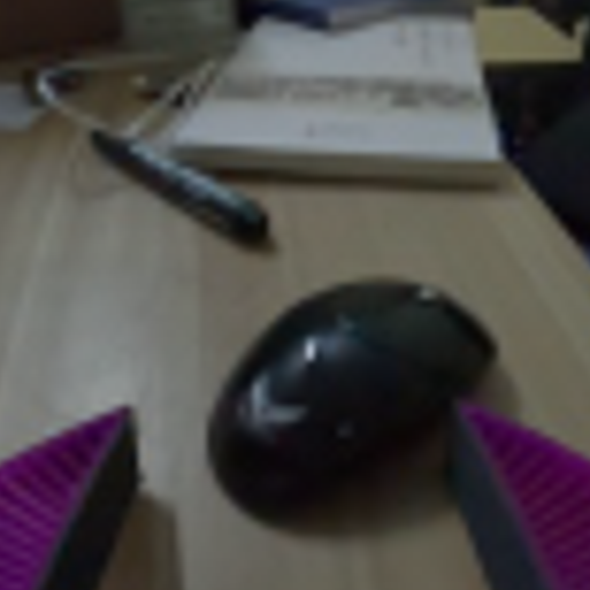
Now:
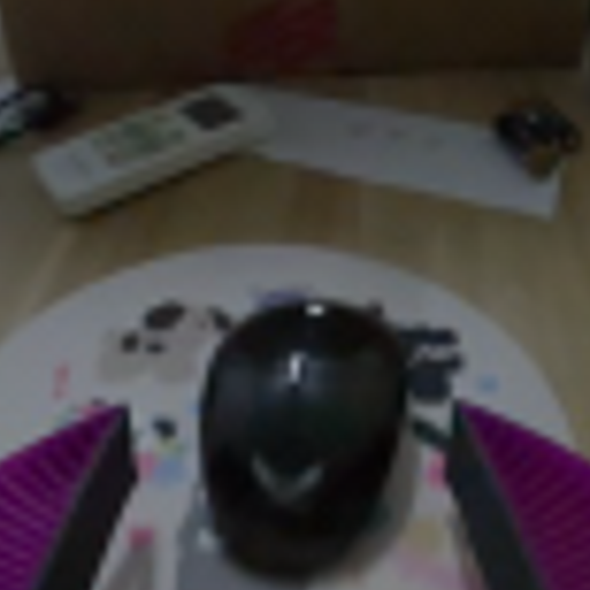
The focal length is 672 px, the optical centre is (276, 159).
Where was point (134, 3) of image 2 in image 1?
out of view
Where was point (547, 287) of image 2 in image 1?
out of view
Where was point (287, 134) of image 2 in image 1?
out of view
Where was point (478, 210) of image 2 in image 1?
out of view
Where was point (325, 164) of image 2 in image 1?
out of view
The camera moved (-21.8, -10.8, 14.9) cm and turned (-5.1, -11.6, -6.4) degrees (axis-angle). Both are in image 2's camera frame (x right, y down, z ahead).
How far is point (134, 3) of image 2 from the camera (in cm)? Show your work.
Match in image 1: out of view, so can't triangulate
Depth: about 43.8 cm
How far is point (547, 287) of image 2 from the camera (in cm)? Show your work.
Match in image 1: out of view, so can't triangulate
Depth: about 28.1 cm
